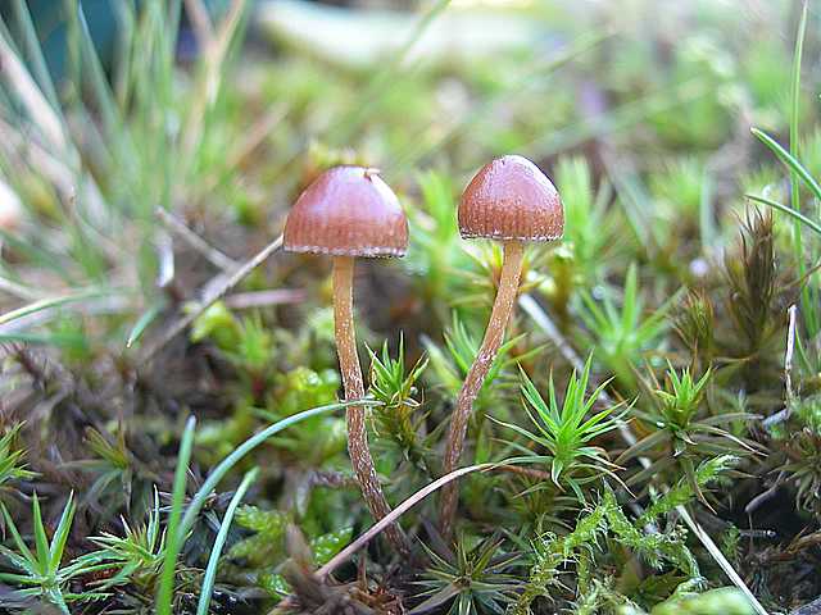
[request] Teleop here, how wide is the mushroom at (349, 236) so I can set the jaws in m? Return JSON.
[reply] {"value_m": 0.011}
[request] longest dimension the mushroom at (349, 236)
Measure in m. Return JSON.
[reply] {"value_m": 0.035}
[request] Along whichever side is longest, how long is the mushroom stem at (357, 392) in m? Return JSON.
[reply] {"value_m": 0.029}
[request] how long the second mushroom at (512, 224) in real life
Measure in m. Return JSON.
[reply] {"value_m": 0.036}
